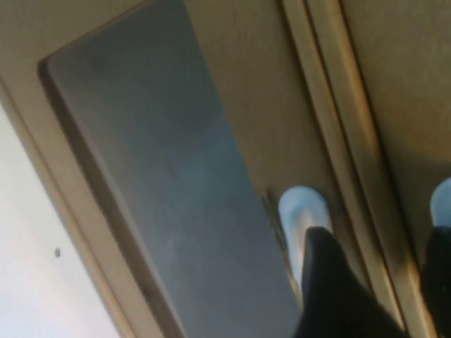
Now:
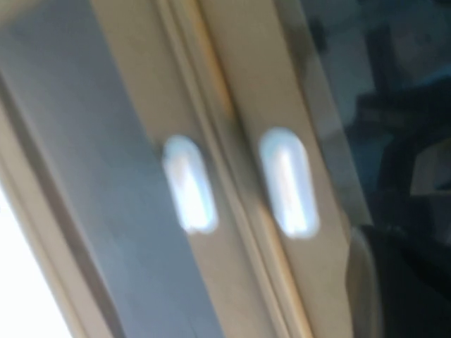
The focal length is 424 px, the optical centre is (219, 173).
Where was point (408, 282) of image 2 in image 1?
on the gripper
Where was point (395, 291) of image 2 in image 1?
on the gripper
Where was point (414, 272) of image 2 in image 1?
on the gripper
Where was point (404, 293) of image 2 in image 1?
on the gripper
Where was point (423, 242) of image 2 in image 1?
on the gripper
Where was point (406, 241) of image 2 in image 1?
on the gripper
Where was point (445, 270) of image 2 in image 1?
on the gripper
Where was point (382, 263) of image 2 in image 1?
on the gripper
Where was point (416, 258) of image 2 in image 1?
on the gripper
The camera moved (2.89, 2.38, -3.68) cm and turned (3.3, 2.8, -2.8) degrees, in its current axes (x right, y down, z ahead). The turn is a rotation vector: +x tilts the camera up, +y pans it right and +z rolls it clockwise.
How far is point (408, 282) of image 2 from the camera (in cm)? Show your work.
Same point in image 1: it moves with the camera, so can't triangulate
Depth ≈ 7.9 cm
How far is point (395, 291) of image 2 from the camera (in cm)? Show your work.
Same point in image 1: it moves with the camera, so can't triangulate
Depth ≈ 7.6 cm
